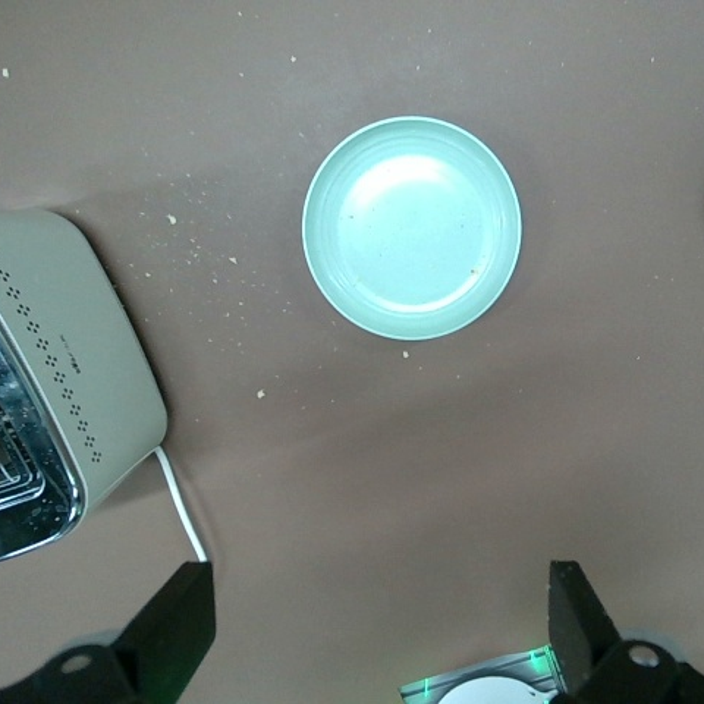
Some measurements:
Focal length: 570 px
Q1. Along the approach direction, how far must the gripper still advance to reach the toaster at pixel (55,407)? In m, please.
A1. Approximately 0.233 meters.

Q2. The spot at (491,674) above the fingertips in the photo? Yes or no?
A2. No.

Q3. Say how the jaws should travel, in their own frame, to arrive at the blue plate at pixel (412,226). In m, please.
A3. Right 0.003 meters / up 0.152 meters / forward 0.378 meters.

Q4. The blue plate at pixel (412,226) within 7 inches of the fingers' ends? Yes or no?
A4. No.

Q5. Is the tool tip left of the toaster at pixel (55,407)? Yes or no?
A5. No.

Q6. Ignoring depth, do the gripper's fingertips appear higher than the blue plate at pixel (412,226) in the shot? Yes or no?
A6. No.

